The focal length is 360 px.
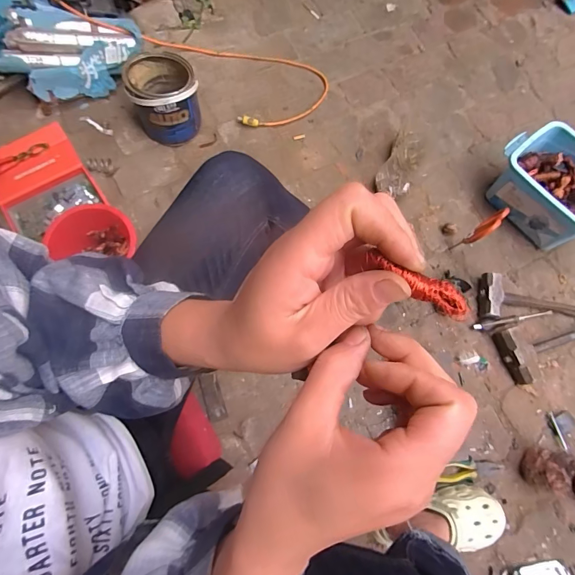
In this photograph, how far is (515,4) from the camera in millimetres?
1093

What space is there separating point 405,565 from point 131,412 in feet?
1.040

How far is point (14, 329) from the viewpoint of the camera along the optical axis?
0.238 m

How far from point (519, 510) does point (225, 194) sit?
829 mm

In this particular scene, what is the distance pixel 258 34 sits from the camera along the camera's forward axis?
1069 millimetres

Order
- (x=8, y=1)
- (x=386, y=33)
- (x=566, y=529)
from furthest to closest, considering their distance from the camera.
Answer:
(x=386, y=33) → (x=8, y=1) → (x=566, y=529)

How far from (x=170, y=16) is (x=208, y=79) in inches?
9.92

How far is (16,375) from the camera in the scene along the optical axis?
0.253 meters

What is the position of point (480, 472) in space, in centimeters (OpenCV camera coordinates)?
(40.0, 38.4, 75.0)

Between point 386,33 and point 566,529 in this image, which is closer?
point 566,529

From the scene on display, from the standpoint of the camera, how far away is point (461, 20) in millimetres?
1091

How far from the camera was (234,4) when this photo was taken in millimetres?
1085

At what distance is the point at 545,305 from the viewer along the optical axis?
84.7 centimetres

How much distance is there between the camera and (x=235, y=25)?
1.072 metres

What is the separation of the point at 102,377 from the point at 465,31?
1.350 meters

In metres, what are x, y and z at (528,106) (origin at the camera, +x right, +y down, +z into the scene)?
(0.663, -0.497, 0.990)

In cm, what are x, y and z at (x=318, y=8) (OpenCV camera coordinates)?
(9.6, -85.7, 110.8)

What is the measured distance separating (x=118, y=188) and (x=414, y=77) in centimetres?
88.5

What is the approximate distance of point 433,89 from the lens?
1029 mm

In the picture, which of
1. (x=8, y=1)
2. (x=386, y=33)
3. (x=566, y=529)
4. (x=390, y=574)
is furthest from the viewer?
(x=386, y=33)

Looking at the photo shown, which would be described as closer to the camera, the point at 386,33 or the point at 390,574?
the point at 390,574

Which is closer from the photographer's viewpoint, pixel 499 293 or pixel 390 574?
pixel 390 574

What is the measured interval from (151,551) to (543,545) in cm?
80.3
